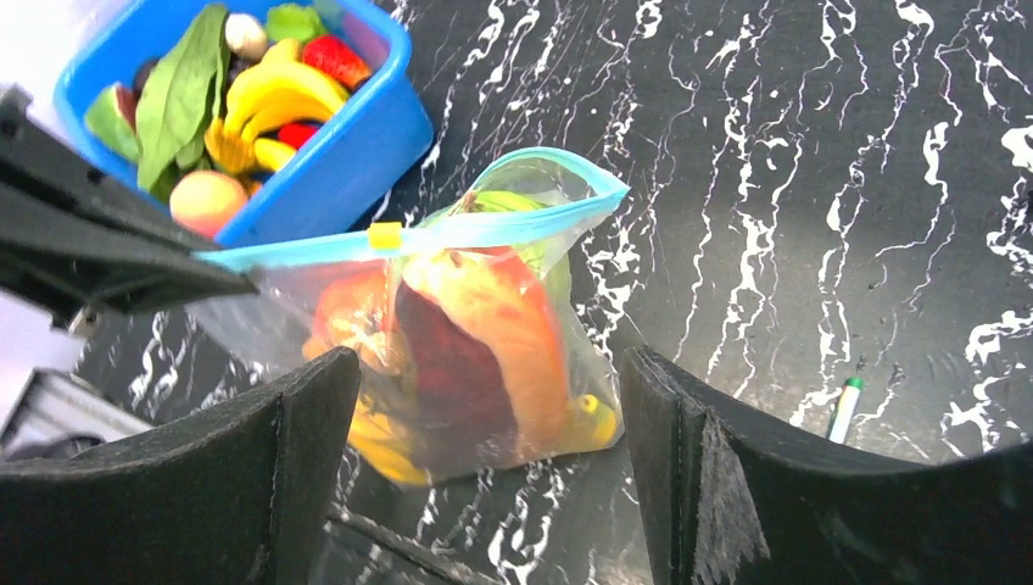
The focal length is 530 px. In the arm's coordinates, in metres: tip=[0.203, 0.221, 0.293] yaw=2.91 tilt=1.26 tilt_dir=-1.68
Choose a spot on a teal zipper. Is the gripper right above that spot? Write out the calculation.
Teal zipper: pixel (468, 230)
Where the gripper would land: (636, 441)
Offset right in the picture: about -0.027 m
Offset up in the picture: about 0.068 m
Picture right, in the arm's axes = (cos(yaw), sin(yaw)) = (cos(2.91), sin(2.91)) = (-0.973, 0.230)
Picture up, in the arm's axes = (-sin(yaw), cos(yaw)) = (-0.230, -0.973)
Move = offset right * picture right + offset up * picture up = -0.027 * (-0.973, 0.230) + 0.068 * (-0.230, -0.973) = (0.011, -0.072) m
New position = tip + move = (0.203, 0.221) + (0.011, -0.072) = (0.214, 0.149) m
Length of the move = sqrt(0.011^2 + (-0.072)^2) = 0.073 m
Lined up (within 0.02 m)? 0.073 >= 0.02, so no
